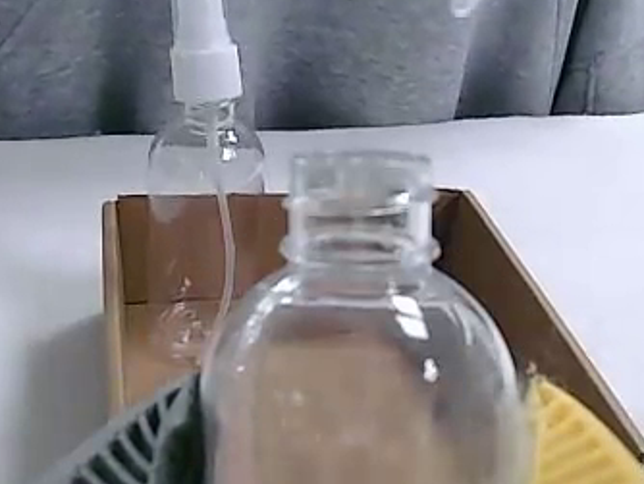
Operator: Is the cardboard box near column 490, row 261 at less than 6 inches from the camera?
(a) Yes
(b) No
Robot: (b) No
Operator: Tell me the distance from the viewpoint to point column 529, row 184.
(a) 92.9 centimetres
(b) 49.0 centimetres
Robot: (b) 49.0 centimetres
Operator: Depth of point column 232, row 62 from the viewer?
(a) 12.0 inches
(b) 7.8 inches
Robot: (a) 12.0 inches
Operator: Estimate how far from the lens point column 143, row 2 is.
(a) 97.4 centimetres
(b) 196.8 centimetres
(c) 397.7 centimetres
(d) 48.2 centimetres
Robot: (d) 48.2 centimetres
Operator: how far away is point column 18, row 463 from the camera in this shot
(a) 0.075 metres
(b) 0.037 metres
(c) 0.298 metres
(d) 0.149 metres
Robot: (c) 0.298 metres
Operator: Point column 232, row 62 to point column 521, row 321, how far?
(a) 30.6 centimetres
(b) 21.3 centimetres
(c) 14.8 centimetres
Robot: (c) 14.8 centimetres
